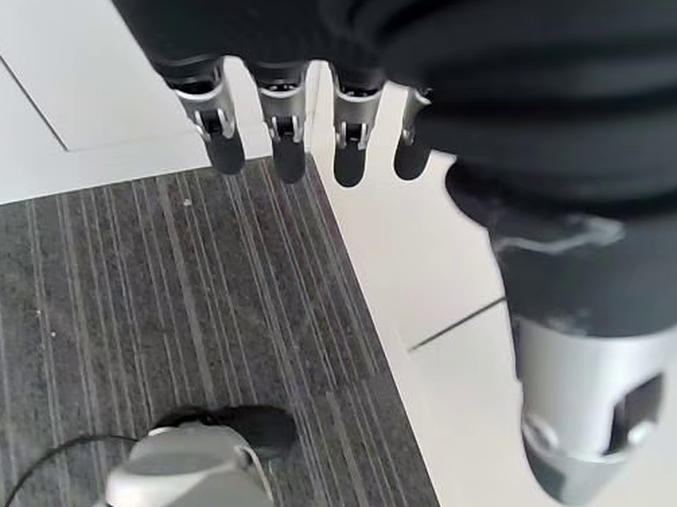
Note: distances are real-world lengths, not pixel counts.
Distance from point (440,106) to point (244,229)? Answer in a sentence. Between point (244,229) and point (440,106), the distance is 26.2 inches.
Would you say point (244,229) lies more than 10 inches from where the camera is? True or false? true
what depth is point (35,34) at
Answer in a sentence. Relative to the camera, point (35,34) sits at a depth of 18.6 inches.
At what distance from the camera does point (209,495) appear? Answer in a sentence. Along the camera's viewing axis, point (209,495) is 9.9 inches out.
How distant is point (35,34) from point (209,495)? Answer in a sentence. The real-world distance between point (209,495) and point (35,34) is approximately 19.7 inches.
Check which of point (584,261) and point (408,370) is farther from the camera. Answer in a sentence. In terms of distance to the camera, between point (584,261) and point (408,370) the larger belongs to point (408,370).
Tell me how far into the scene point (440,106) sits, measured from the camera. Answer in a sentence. The camera depth at point (440,106) is 2.4 inches.
